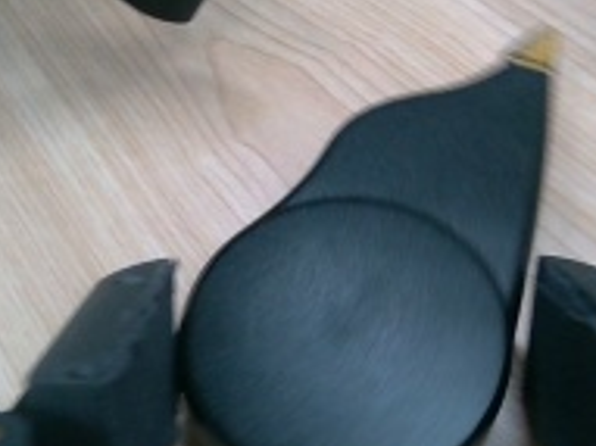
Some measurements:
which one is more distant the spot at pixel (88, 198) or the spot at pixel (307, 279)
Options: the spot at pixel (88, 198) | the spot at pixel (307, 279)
the spot at pixel (88, 198)
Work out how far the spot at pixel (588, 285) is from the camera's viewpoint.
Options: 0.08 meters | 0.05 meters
0.08 meters
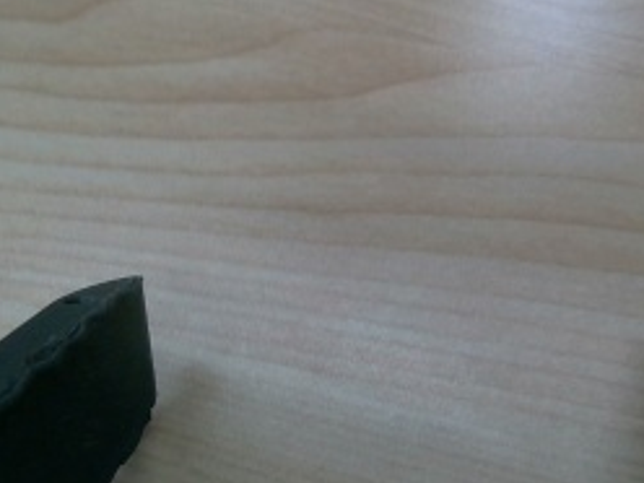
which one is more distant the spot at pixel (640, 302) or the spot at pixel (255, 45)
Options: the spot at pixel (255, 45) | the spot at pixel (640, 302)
the spot at pixel (255, 45)
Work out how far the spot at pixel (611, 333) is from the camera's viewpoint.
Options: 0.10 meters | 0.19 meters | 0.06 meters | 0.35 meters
0.10 meters
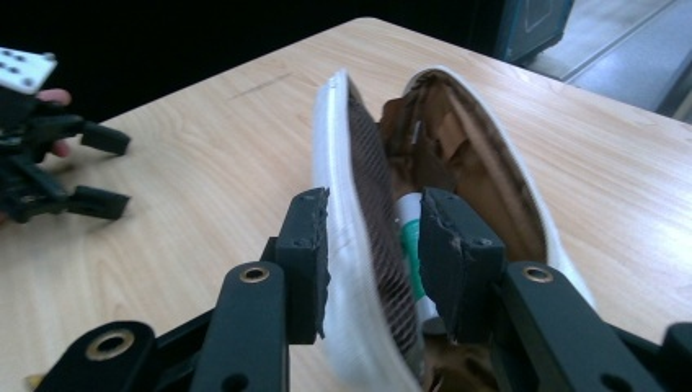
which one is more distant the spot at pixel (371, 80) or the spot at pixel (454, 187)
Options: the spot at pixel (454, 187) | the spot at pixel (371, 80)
the spot at pixel (371, 80)
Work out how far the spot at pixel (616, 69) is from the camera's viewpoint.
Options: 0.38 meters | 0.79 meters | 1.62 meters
1.62 meters
